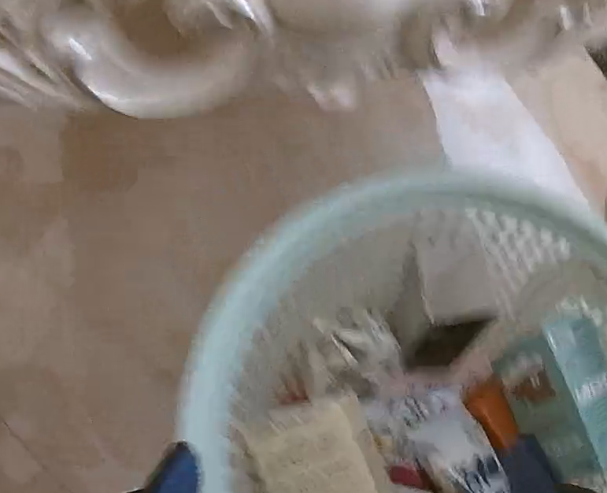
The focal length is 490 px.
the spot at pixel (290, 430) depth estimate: 7.9 in.
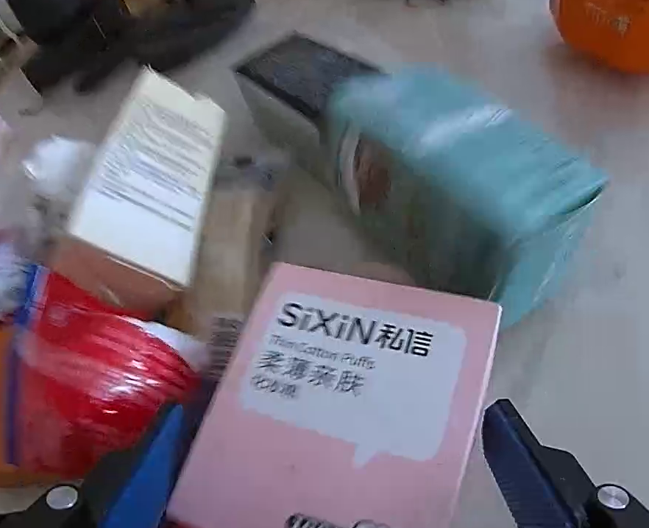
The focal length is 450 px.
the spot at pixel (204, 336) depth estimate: 6.0 in.
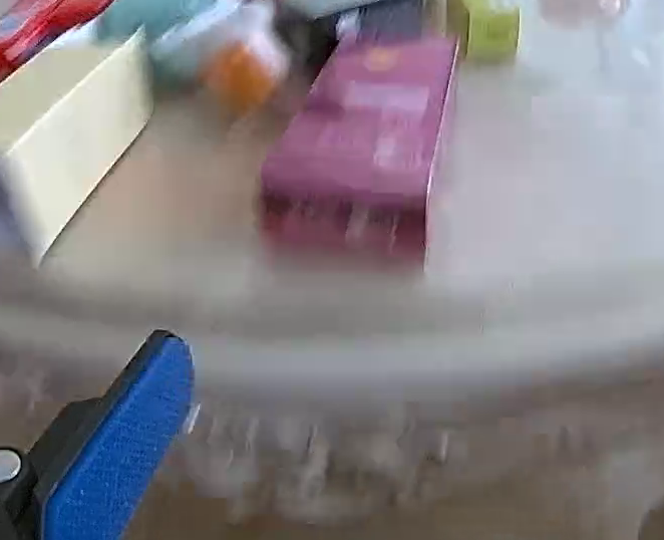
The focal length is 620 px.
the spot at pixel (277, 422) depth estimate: 7.5 in.
